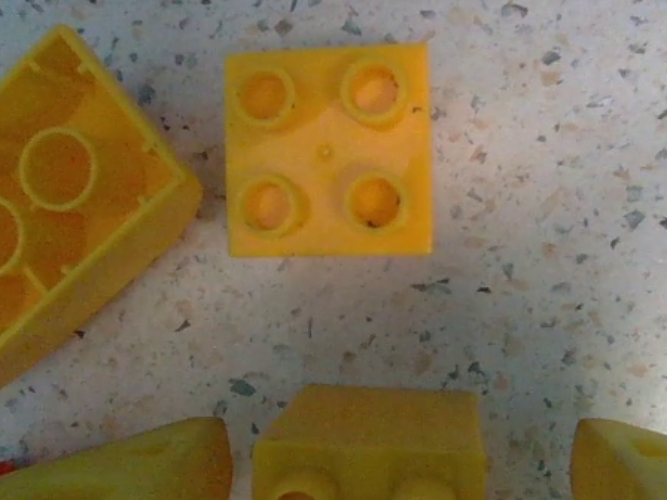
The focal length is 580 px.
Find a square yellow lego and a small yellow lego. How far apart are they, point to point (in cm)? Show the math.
Square yellow lego: pixel (329, 149), depth ≈ 8.6 cm
Small yellow lego: pixel (369, 491), depth ≈ 7.6 cm
Offset across the image ≈ 4.7 cm
Depth offset = 8.6 − 7.6 = 1.0 cm
Distance = √(offset across the image² + depth offset²) = √(4.7² + 1.0²) = 4.8 cm
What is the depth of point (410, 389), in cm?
10.4
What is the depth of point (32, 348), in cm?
9.9
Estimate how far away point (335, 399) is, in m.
0.098
